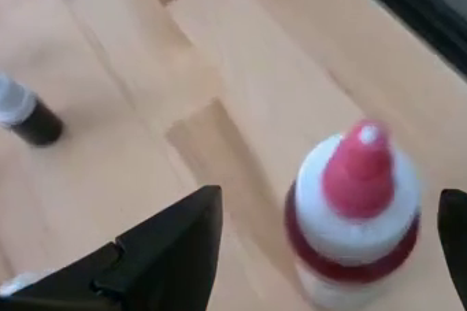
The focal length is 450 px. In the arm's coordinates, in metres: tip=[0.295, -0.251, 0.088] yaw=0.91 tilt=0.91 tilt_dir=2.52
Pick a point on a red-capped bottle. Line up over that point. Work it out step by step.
Red-capped bottle: pixel (354, 217)
Spot straight below the gripper: (340, 211)
Error right in the image: about 0.002 m
Error up in the image: about -0.009 m
Image right, in the arm's axes = (cos(yaw), sin(yaw)) = (cos(0.91), sin(0.91)) = (0.614, 0.790)
Image up, in the arm's axes = (-sin(yaw), cos(yaw)) = (-0.790, 0.614)
Move = error right * image right + error up * image up = 0.002 * (0.614, 0.790) + (-0.009) * (-0.790, 0.614) = (0.008, -0.004) m
New position = tip + move = (0.295, -0.251) + (0.008, -0.004) = (0.303, -0.255) m
Distance to move = sqrt(0.008^2 + (-0.004)^2) = 0.009 m
Lined up to begin with (within 0.02 m)? 0.009 < 0.02, so yes
